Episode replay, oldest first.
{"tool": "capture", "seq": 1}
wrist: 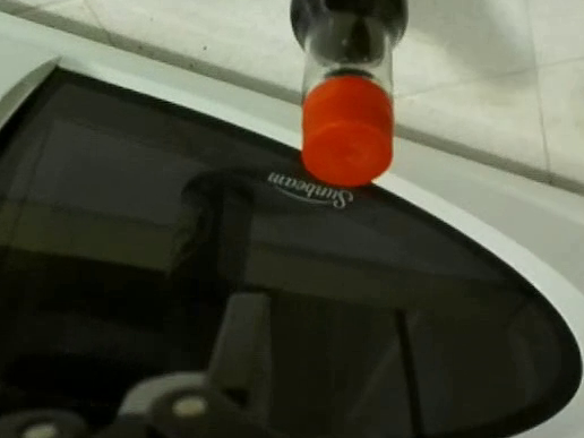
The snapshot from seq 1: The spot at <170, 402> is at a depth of 11.6 cm.
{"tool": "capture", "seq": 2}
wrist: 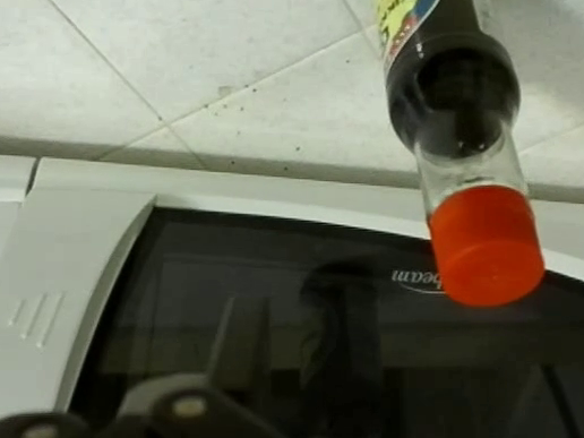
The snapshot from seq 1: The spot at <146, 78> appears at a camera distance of 42.8 cm.
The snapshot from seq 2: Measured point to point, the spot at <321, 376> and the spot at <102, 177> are 14.1 cm apart.
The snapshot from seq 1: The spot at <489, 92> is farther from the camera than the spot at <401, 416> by 9.9 cm.
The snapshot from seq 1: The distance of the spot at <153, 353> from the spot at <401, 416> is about 11.5 cm.
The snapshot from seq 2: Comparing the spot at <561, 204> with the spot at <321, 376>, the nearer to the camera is the spot at <321, 376>.
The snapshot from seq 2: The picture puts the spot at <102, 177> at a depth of 39.9 cm.
